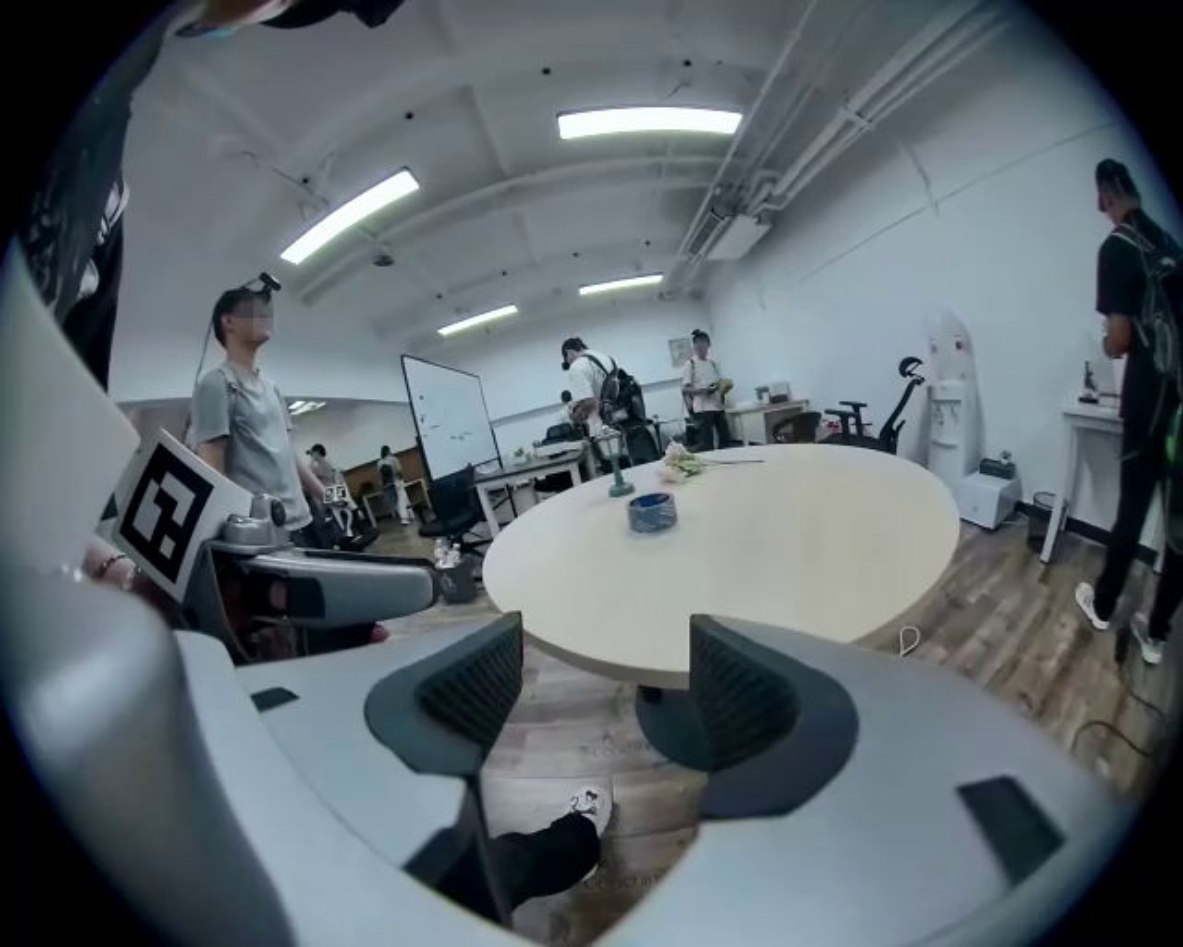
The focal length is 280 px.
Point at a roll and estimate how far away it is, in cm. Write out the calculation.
Position in the image: (647, 513)
Edge pixels: (627, 513), (675, 513)
Apparent size = 675 - 627 = 48 px
Physical size: about 8.6 cm
Distance from the camera = focal length * physical size / apparent size = 280 * 8.6 / 48 = 50.2 cm
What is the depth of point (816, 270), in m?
2.15
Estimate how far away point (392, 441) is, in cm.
504.5
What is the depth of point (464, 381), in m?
2.50
